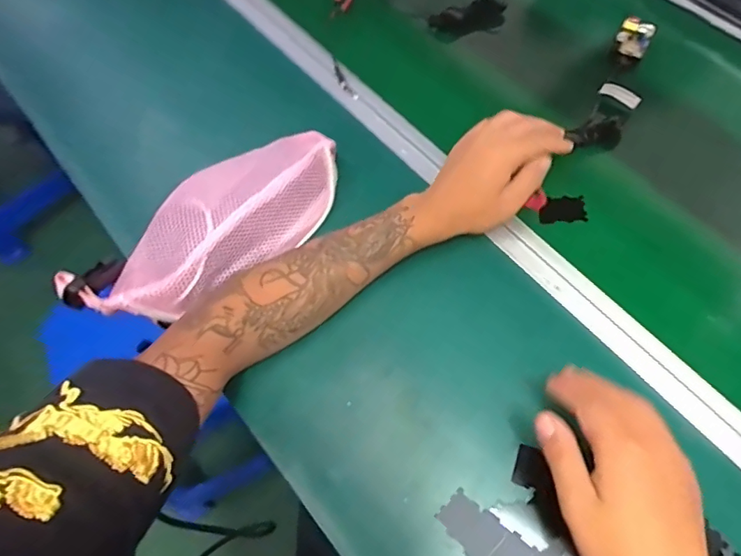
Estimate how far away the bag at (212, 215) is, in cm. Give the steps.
Endpoints: (64, 303), (334, 140)
Real span ≈ 31.8 cm
Span in pixels = √((334 - 64)² + (303 - 140)²) = 315 px
Focal length ≈ 510 px
Distance from the camera = focal length · real span / span in pixels = 510 · 31.8 / 315 = 51.5 cm
